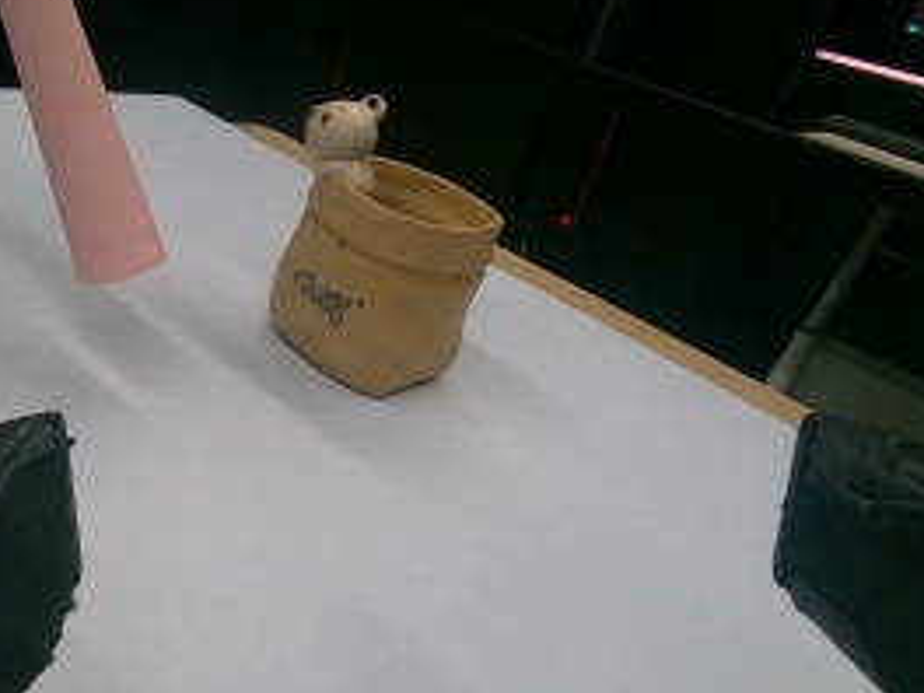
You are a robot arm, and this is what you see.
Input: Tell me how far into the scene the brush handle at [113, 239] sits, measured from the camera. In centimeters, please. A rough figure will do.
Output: Approx. 24 cm
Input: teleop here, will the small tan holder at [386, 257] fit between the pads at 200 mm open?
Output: Yes
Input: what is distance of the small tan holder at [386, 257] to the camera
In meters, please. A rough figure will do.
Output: Approx. 0.28 m
